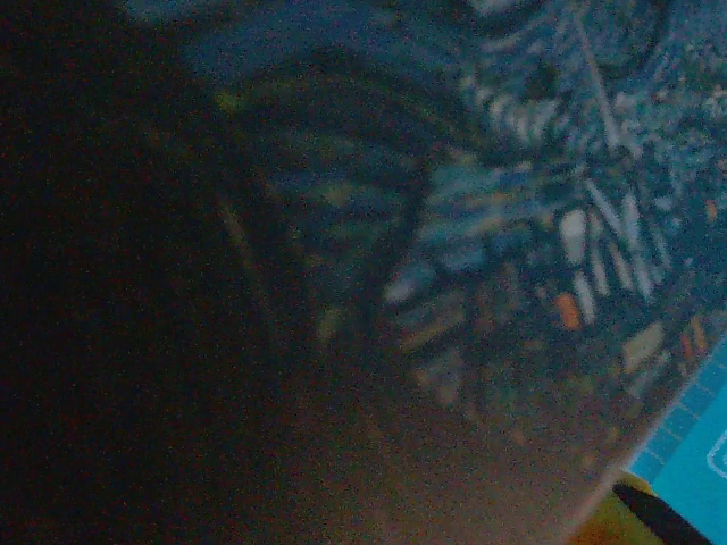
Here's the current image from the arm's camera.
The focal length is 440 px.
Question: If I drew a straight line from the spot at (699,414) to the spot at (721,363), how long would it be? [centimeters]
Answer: approximately 7.9 centimeters

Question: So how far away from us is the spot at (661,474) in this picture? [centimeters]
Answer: approximately 57.5 centimeters

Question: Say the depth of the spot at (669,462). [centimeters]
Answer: approximately 57.7 centimeters

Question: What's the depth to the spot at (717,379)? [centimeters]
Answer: approximately 59.3 centimeters

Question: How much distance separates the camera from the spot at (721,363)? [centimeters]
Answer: approximately 59.8 centimeters

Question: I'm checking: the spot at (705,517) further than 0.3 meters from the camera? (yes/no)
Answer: yes

